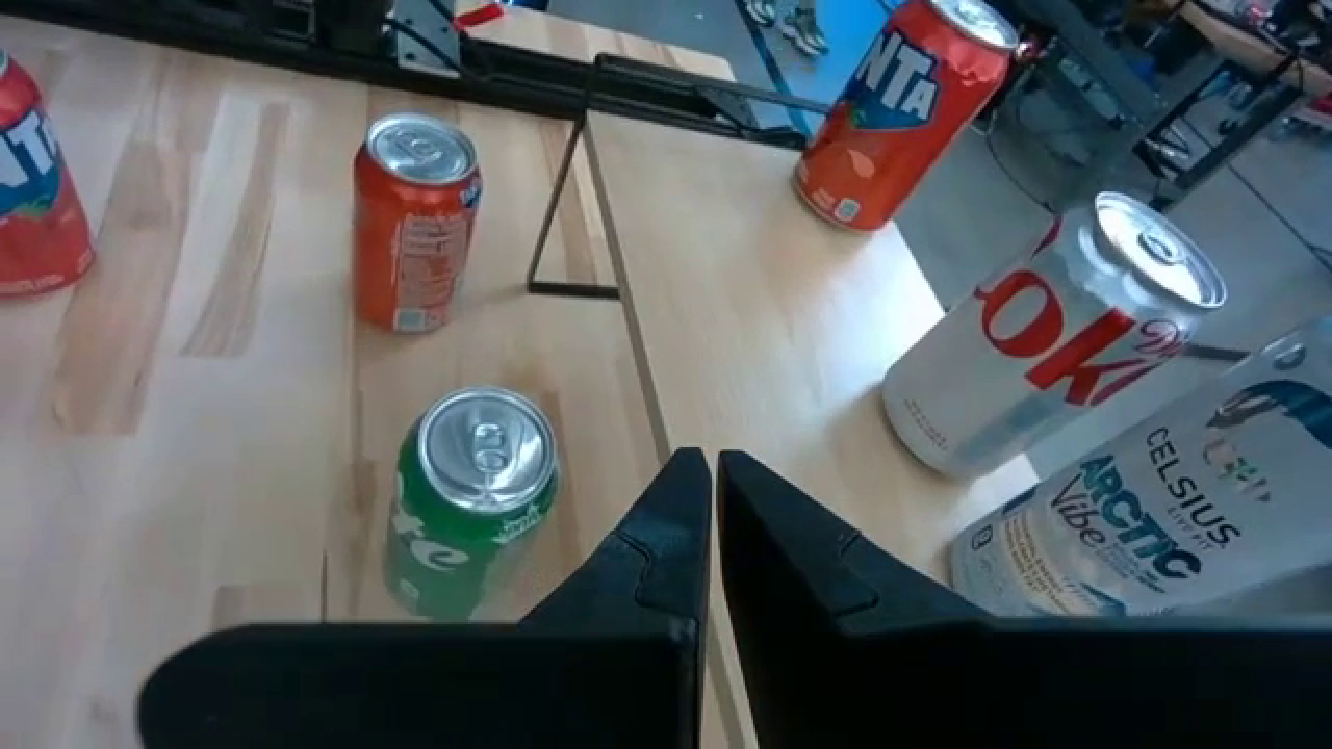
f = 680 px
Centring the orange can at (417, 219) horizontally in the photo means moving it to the right.
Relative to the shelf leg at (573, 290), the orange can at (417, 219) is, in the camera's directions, 60 millimeters to the left, 19 millimeters up and 149 millimeters back.
